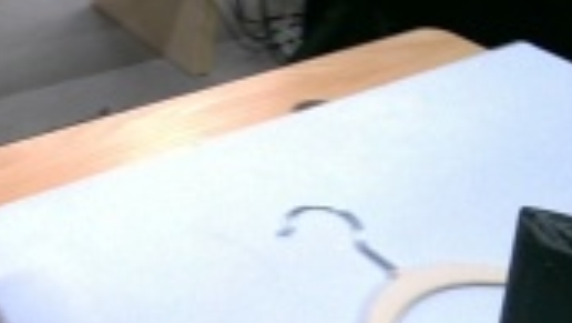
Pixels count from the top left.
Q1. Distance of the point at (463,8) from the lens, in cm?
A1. 145.5

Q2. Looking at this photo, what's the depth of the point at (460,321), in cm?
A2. 43.0

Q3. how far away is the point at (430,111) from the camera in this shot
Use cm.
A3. 63.1

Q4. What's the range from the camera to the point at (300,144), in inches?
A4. 22.1

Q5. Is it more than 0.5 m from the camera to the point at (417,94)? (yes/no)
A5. Yes

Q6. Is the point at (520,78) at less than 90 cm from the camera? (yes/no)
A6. Yes

